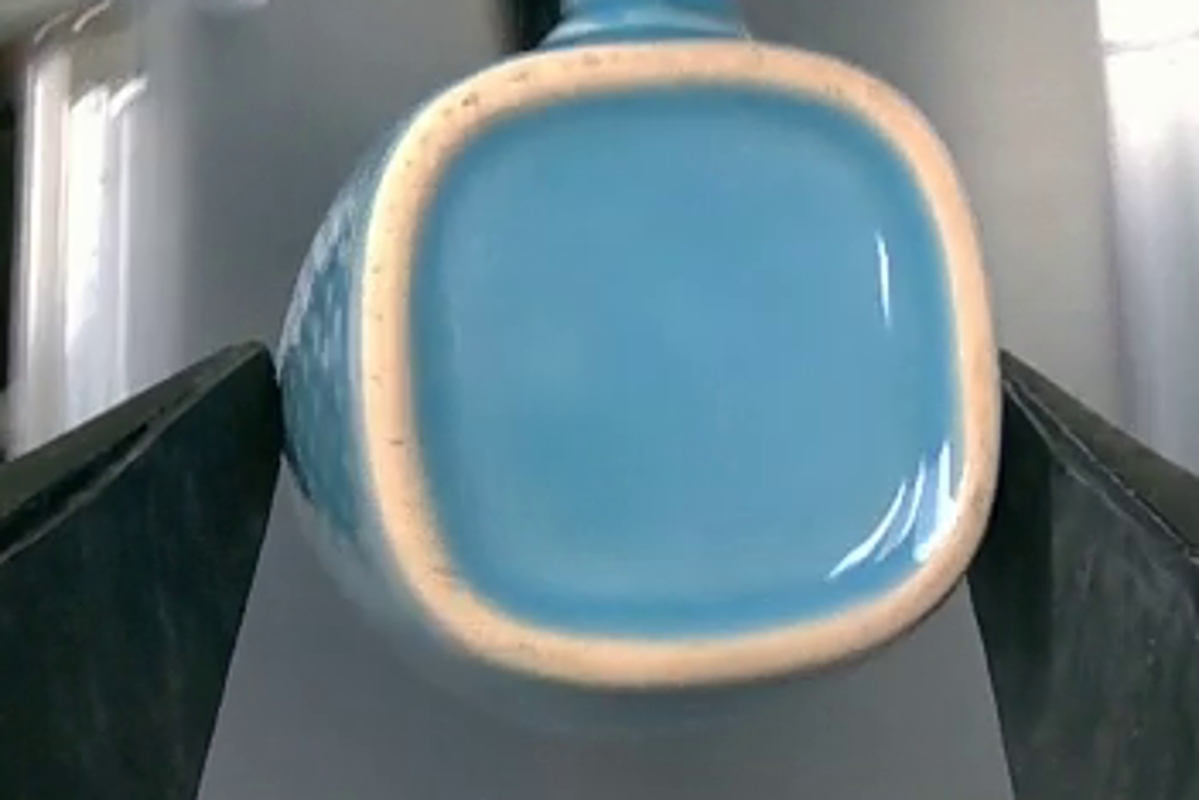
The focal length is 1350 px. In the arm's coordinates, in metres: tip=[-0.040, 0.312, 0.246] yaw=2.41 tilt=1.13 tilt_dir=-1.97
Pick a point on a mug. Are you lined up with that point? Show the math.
Mug: pixel (640, 377)
Where the gripper would land if lowered straight down: (608, 375)
Gap right in the image ≈ 0.029 m
Gap up in the image ≈ -0.001 m
Image right, in the arm's axes = (cos(yaw), sin(yaw)) = (cos(2.41), sin(2.41)) = (-0.744, 0.668)
Image up, in the arm's axes = (-sin(yaw), cos(yaw)) = (-0.668, -0.744)
Move = gap right × image right + gap up × image up = 0.029 × (-0.744, 0.668) + (-0.001) × (-0.668, -0.744) = (-0.021, 0.020) m
Target = tip + move = (-0.040, 0.312) + (-0.021, 0.020) = (-0.061, 0.332) m
Length of the move = √((-0.021)² + 0.020²) = 0.029 m
Lined up (within 0.02 m)? 0.029 ≥ 0.02, so no
